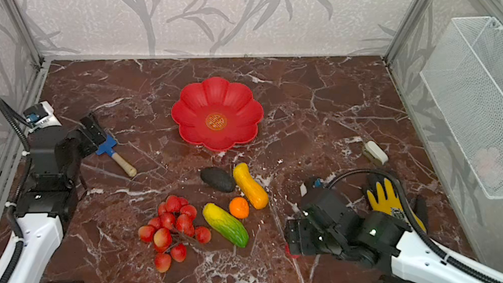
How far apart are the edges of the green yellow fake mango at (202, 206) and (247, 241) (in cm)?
12.8
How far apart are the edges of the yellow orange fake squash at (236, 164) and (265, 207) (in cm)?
12.4
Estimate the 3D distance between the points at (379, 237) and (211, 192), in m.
0.446
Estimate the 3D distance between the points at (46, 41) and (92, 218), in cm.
62.1
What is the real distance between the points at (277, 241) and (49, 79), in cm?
83.2
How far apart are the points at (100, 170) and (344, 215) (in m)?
0.612
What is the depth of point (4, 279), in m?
0.466
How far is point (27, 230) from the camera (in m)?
0.538
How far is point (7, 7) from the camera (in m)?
1.069
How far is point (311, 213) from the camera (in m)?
0.646
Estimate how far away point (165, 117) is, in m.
1.088
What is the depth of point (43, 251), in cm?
53.1
